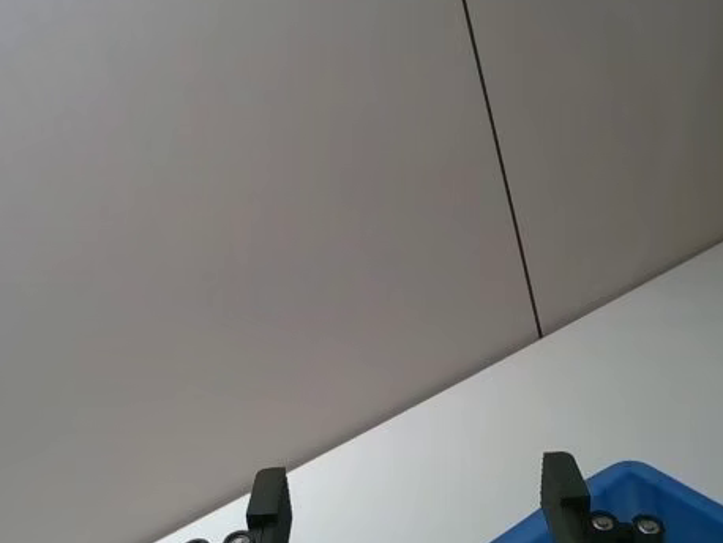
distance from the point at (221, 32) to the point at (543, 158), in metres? 0.321 metres
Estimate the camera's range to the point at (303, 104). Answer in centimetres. 50.1 centimetres
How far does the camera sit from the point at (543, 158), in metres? 0.604 metres
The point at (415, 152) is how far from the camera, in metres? 0.547 metres
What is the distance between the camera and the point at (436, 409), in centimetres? 56.2 centimetres
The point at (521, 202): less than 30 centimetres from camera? No
